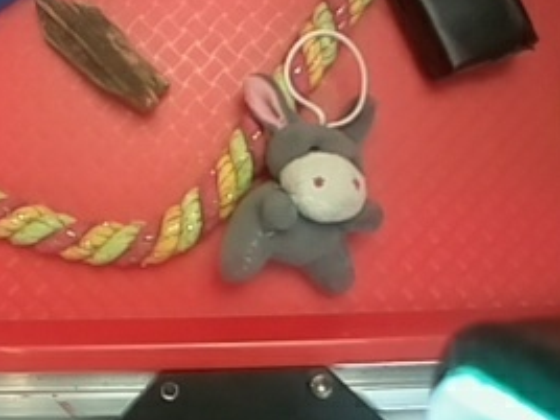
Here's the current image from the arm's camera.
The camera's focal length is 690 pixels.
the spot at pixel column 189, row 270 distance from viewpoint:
11.2 inches
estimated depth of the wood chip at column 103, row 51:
10.5 inches
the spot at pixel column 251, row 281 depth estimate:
11.3 inches
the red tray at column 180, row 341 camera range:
10.7 inches
